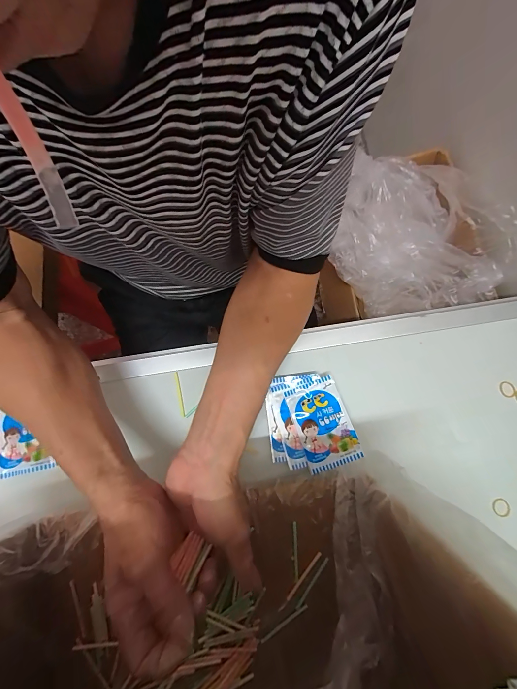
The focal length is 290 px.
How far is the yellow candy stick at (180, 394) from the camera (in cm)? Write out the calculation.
Opposite edges: (175, 372), (183, 417)
Physical span ≈ 6.1 cm
Span in the image = √((183 − 175)² + (417 − 372)²) = 46 px
Depth = focal length × physical span ÷ span in the image = 290 × 6.1 ÷ 46 = 38.5 cm
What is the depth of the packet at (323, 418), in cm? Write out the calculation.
Opposite edges: (311, 385), (339, 466)
Physical span ≈ 10.6 cm
Span in the image = √((339 − 311)² + (466 − 385)²) = 86 px
Depth = focal length × physical span ÷ span in the image = 290 × 10.6 ÷ 86 = 35.7 cm
